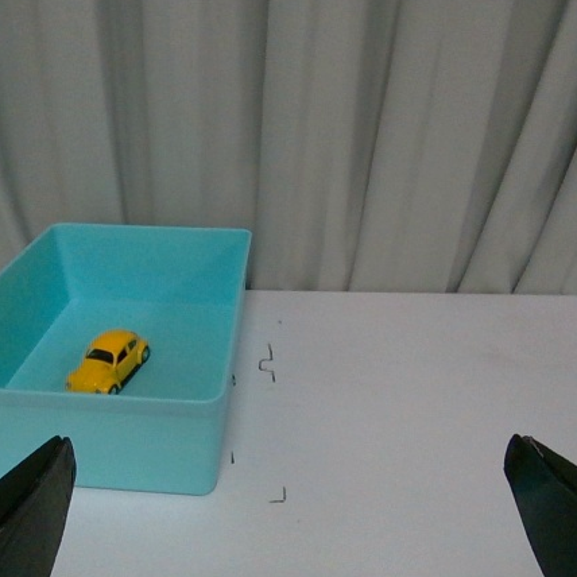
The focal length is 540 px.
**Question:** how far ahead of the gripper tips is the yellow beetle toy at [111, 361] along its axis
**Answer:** The yellow beetle toy at [111, 361] is 13.1 inches ahead.

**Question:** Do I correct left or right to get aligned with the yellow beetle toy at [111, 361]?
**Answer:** Pretty sure it's left.

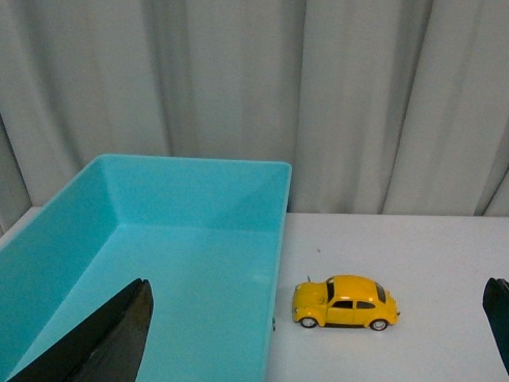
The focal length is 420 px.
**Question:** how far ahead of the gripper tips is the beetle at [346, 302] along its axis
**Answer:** The beetle at [346, 302] is 8.5 inches ahead.

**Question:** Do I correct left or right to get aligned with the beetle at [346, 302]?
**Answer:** Pretty sure it's right.

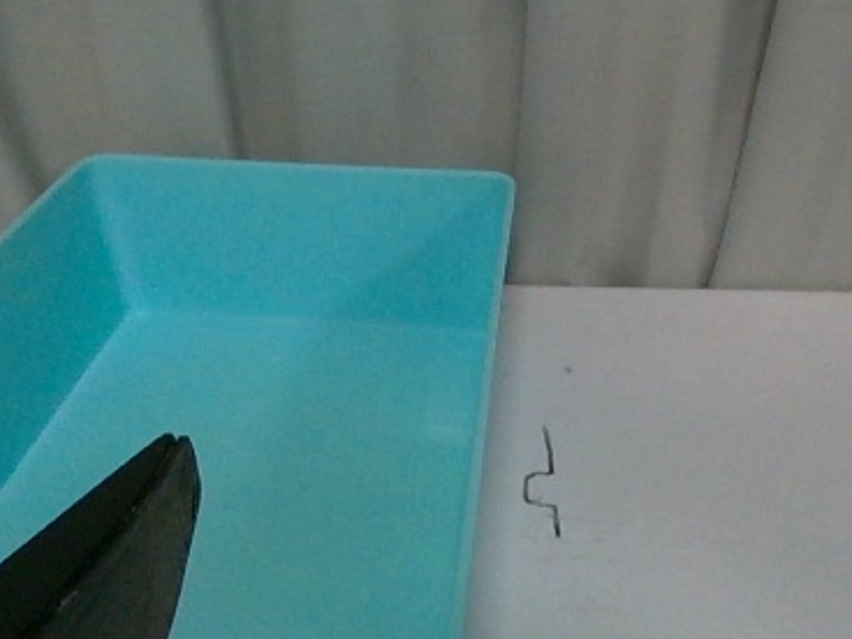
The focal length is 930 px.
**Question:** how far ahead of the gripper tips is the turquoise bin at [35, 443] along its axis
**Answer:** The turquoise bin at [35, 443] is 10.8 inches ahead.

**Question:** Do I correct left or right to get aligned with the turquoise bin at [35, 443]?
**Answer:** Pretty sure it's left.

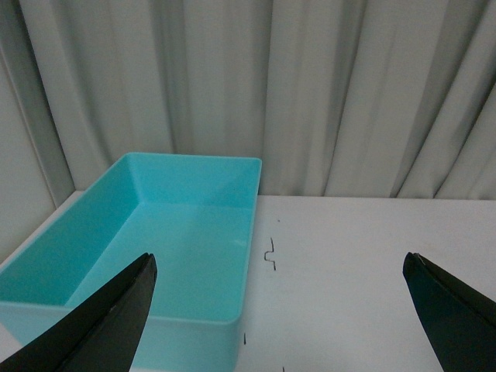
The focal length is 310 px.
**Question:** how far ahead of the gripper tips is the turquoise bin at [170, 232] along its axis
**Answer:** The turquoise bin at [170, 232] is 12.8 inches ahead.

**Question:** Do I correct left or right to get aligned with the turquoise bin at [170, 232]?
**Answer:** Pretty sure it's left.

